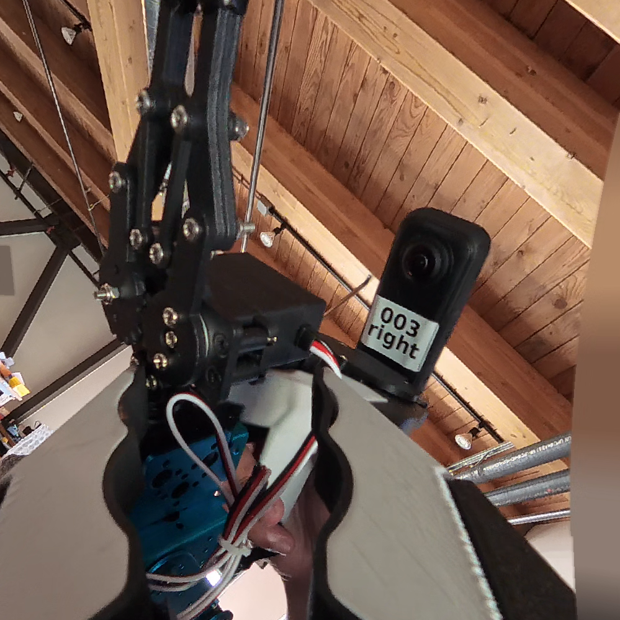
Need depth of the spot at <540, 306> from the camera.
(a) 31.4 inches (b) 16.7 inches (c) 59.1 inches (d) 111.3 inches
d
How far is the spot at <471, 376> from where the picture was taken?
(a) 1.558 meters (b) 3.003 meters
b
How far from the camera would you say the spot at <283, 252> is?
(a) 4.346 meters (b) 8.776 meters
a
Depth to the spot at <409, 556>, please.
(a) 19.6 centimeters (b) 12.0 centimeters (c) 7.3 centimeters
c
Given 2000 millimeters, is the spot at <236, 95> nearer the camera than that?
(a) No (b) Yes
a
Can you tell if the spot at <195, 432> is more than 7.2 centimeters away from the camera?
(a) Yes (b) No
a
